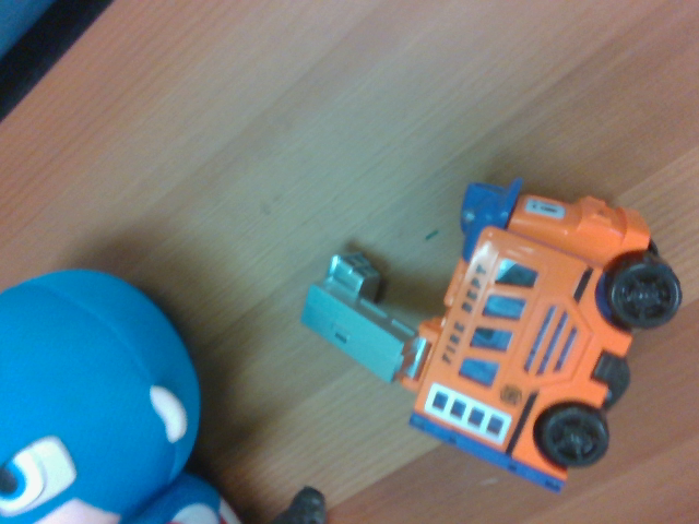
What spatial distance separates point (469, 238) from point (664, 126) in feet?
0.24

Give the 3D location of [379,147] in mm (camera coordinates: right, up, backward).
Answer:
(10, 40, -226)

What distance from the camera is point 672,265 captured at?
0.21 meters

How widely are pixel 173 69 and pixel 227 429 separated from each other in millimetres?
139

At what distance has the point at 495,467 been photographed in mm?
243

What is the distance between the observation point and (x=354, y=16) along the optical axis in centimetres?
21.9

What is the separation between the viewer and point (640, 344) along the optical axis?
22.2 cm

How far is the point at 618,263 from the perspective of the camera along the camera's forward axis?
17.4 cm

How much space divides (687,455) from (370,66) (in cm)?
17.0

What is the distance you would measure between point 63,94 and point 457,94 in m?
0.14

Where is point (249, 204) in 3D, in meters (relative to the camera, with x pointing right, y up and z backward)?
(-0.036, 0.021, -0.241)

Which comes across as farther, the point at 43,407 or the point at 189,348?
the point at 189,348

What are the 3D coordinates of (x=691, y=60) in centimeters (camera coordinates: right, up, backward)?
(10.3, 6.1, -20.0)

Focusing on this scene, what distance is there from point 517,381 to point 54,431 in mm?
137

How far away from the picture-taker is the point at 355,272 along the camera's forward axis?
0.720 feet

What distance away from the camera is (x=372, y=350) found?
209 millimetres

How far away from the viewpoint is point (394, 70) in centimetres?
22.0

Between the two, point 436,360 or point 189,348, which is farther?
point 189,348

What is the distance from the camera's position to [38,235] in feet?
0.86

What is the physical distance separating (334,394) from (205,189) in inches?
3.57
